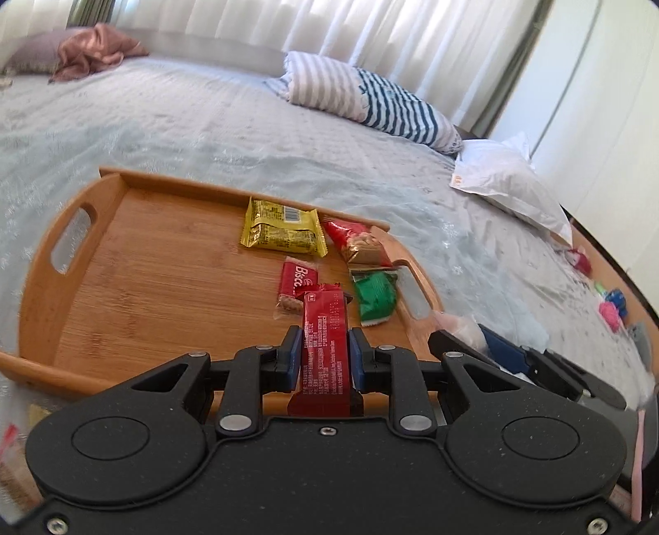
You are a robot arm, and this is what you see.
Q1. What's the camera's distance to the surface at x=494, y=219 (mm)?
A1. About 828mm

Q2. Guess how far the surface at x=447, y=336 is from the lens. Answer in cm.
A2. About 18.3cm

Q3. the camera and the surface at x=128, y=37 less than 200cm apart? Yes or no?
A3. Yes

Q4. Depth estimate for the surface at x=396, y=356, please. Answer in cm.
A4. About 9.6cm

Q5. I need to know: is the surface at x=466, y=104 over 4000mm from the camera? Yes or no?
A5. No

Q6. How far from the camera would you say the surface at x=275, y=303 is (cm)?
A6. About 25.6cm

